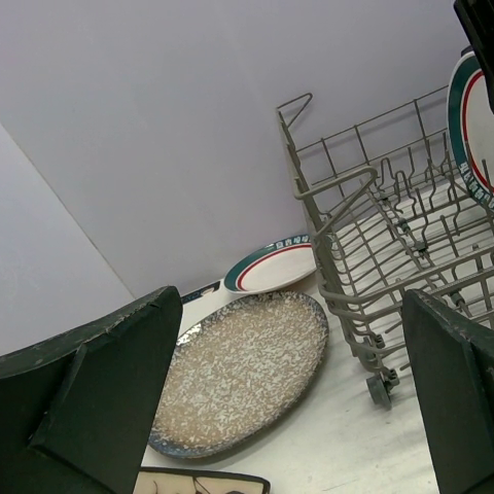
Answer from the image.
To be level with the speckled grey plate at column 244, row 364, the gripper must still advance 14.0 cm.
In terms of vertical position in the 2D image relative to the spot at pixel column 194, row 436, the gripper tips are further up.
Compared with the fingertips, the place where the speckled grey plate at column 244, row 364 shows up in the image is lower.
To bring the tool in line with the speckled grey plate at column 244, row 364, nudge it left.
